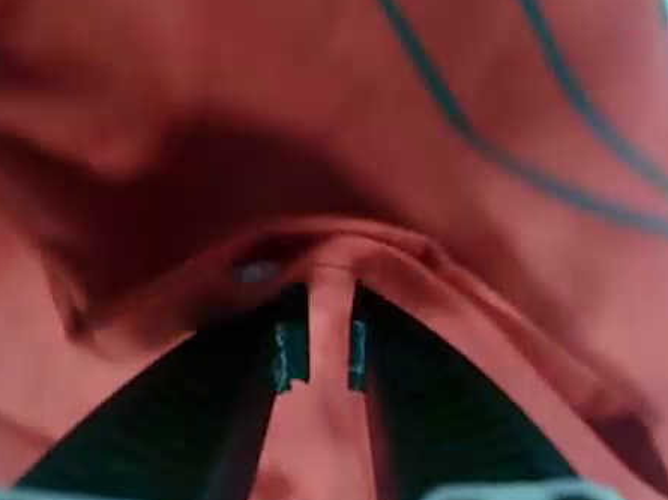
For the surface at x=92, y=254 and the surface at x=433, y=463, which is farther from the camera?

The surface at x=92, y=254.

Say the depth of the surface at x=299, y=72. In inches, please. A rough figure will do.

About 5 inches.

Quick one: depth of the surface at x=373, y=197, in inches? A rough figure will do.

About 5 inches.

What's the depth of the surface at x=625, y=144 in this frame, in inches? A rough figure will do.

About 5 inches.

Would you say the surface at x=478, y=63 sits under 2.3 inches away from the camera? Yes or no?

No.

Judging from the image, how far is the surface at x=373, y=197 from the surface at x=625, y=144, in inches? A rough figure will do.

About 2 inches.

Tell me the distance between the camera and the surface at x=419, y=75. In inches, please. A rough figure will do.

About 5 inches.

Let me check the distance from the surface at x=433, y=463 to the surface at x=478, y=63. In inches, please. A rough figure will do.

About 3 inches.

